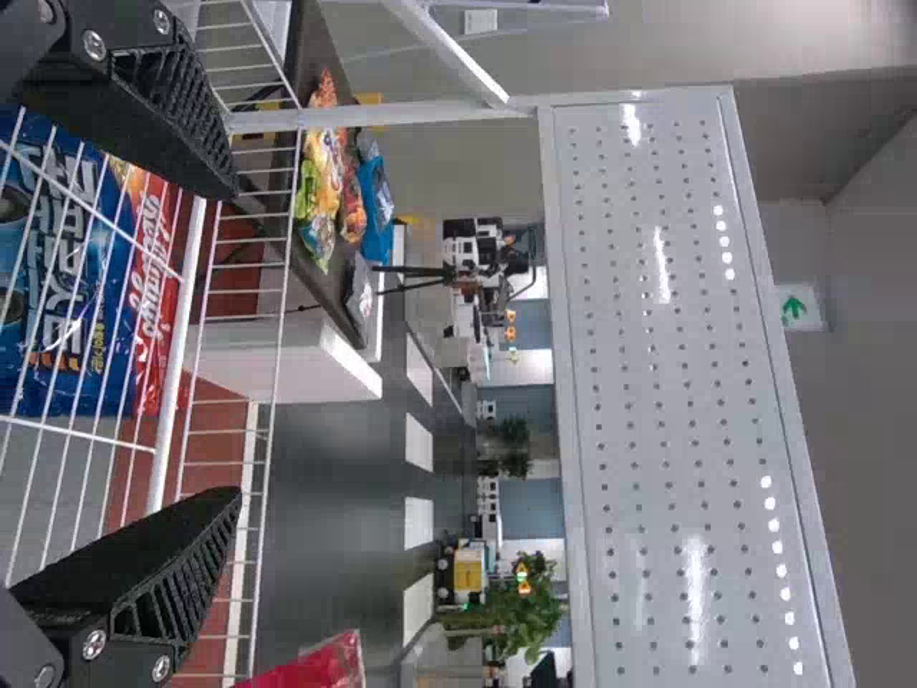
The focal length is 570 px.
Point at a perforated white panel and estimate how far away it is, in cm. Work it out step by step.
Pixel: (672, 373)
Opposite edges: (555, 401), (794, 385)
Apparent span = √((794 - 555)² + (401 - 385)²) = 240 px
True span ≈ 19.0 cm
Distance from the camera = focal length · true span / apparent span = 570 · 19.0 / 240 = 45.1 cm
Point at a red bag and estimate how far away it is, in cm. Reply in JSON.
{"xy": [318, 665], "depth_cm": 40.0}
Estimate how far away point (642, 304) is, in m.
0.483
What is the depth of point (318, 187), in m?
1.305
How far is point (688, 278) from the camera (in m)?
0.486
